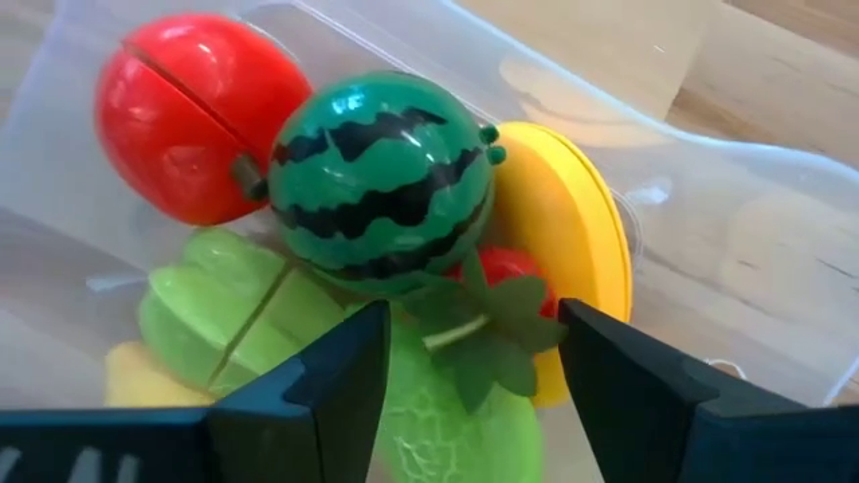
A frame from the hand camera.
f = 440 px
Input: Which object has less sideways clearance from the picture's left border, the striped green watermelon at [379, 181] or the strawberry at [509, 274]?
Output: the striped green watermelon
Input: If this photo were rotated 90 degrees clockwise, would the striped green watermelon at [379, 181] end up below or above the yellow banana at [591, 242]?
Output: above
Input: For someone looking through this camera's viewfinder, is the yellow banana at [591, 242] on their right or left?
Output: right
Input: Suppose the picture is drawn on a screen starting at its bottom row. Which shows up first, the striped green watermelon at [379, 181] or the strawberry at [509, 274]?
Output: the strawberry
